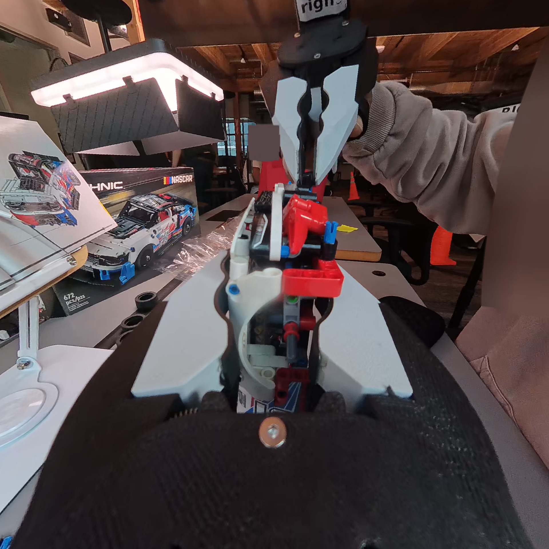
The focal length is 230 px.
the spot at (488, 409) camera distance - 11.7 in
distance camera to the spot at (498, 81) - 189.9 in
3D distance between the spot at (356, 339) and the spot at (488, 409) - 14.4 in
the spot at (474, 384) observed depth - 13.1 in
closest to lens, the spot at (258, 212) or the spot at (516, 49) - the spot at (258, 212)
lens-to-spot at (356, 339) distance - 3.0 in
